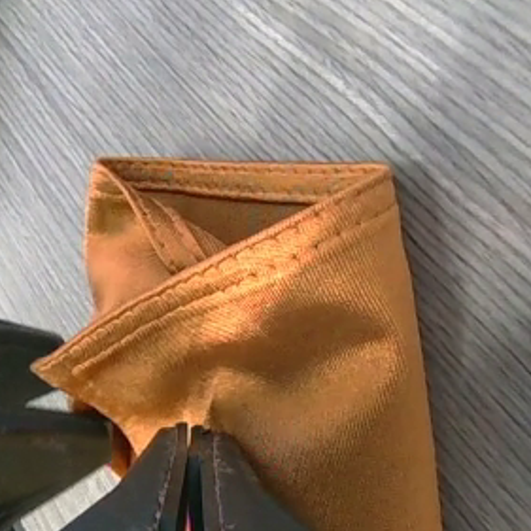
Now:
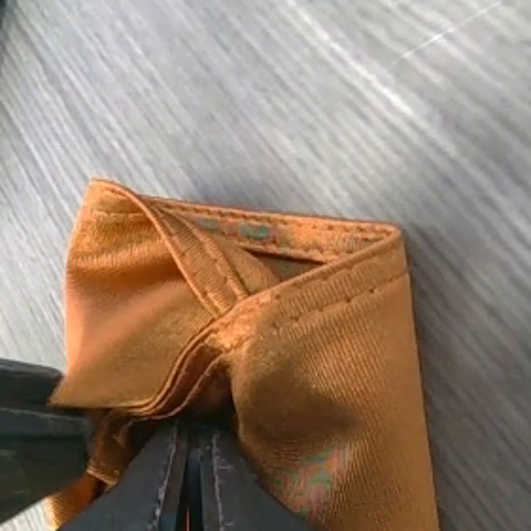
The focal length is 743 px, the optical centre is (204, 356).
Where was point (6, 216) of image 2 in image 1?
[2, 204]
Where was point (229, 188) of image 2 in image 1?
[181, 146]
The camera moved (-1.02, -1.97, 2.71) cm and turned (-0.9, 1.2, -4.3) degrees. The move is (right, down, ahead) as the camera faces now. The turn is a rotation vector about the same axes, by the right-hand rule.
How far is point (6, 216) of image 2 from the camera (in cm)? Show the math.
Same point in image 1: (2, 204)
Lens distortion: small
Corrected for the turn = (2, 204) rotated by (0.9, -1.2, 4.3) degrees = (-3, 175)
Parallax in y = 175 - 216 = -41 px
Pixels from centre = 175 - 356 = -181 px
Depth = (focal length * move down - pixels from centre * move ahead) / parallax = (743 * (-1.97) - (-181) * 2.71) / (-41) = (-1463.71 - (-490.51)) / (-41) = -973.2 / (-41) = 23.7 cm
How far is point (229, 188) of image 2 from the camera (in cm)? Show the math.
Same point in image 1: (181, 146)
Lens distortion: small
Corrected for the turn = (181, 146) rotated by (0.9, -1.2, 4.3) degrees = (182, 131)
Parallax in y = 131 - 188 = -57 px
Pixels from centre = 131 - 356 = -225 px
Depth = (focal length * move down - pixels from centre * move ahead) / parallax = (743 * (-1.97) - (-225) * 2.71) / (-57) = (-1463.71 - (-609.75)) / (-57) = -853.96 / (-57) = 15.0 cm
